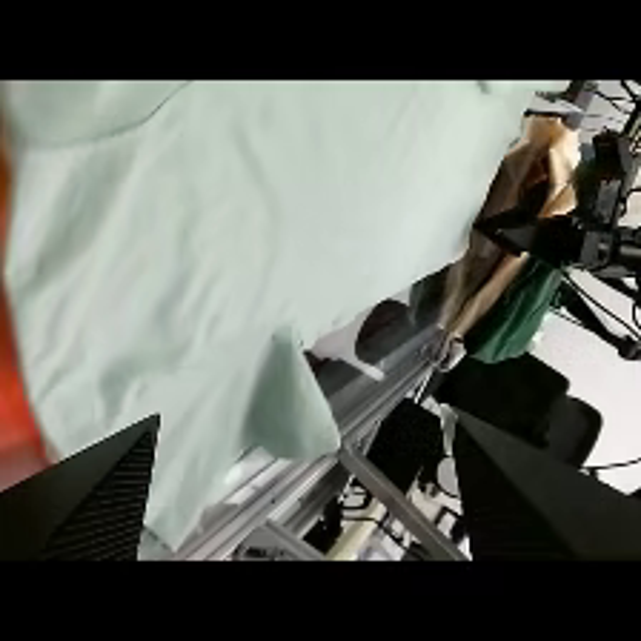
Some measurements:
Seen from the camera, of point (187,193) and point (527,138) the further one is point (527,138).
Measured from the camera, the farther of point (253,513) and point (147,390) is point (253,513).
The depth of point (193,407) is 0.415 meters.
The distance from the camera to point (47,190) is 0.259 meters.
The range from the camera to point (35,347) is 0.285 meters.
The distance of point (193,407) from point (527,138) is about 0.735 meters.
